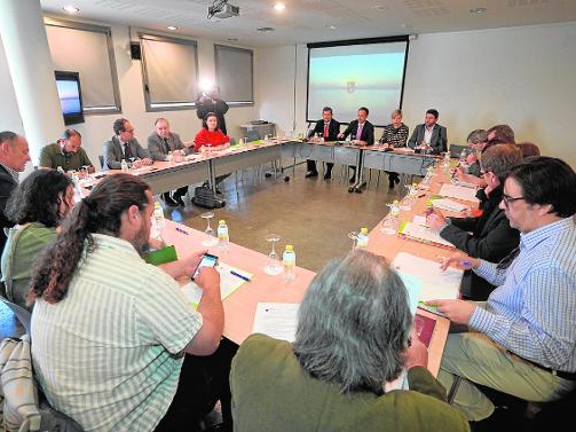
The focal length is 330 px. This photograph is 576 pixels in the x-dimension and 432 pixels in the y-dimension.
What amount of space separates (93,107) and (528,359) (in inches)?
278

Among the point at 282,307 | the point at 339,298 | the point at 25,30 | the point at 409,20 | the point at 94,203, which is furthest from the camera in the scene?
the point at 409,20

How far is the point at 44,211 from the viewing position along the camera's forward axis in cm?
152

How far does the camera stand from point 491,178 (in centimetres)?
210

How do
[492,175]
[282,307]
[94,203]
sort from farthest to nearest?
1. [492,175]
2. [282,307]
3. [94,203]

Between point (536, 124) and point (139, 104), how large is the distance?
7806mm

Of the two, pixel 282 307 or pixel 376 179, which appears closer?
pixel 282 307

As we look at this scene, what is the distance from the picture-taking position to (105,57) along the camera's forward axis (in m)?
6.04

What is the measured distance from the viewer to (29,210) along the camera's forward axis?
150 cm

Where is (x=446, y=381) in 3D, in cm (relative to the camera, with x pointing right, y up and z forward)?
(74, -78, 158)

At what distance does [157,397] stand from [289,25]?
255 inches

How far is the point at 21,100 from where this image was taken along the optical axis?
12.9ft

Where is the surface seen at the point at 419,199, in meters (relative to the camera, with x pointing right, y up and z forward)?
(1.20, 0.15, 3.07)

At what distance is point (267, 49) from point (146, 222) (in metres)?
9.17

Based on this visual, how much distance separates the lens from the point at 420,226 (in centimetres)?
240

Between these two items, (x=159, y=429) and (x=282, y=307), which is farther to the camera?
(x=282, y=307)

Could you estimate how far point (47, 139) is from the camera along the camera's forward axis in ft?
13.4

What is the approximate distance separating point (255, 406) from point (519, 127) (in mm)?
7668

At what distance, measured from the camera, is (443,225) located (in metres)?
2.15

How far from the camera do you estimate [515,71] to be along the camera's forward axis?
20.7 feet

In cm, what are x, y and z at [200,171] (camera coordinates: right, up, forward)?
(-125, 64, 467)

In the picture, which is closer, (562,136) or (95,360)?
(95,360)

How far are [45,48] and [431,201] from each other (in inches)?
184
